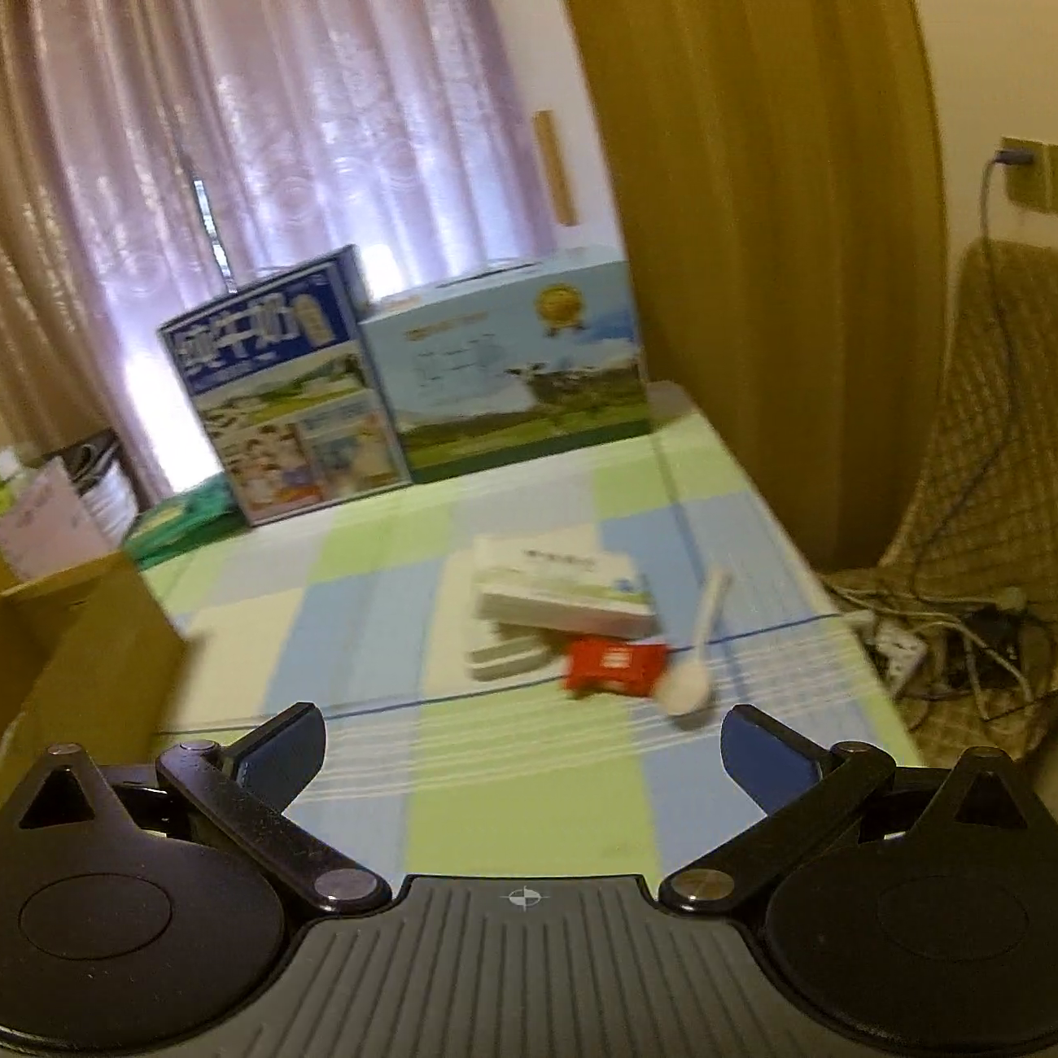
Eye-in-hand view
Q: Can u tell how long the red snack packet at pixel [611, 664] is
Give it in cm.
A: Estimated 6.9 cm.
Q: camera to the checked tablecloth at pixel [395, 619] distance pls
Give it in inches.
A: I'd estimate 20.5 in.
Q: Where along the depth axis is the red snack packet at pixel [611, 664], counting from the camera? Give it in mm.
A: Maybe 404 mm.
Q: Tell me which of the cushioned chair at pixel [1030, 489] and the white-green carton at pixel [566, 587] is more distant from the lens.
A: It's the cushioned chair.
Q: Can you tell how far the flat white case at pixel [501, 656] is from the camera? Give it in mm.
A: Roughly 433 mm from the viewpoint.
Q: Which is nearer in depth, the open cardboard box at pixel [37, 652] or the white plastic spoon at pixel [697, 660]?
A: Closer: the white plastic spoon
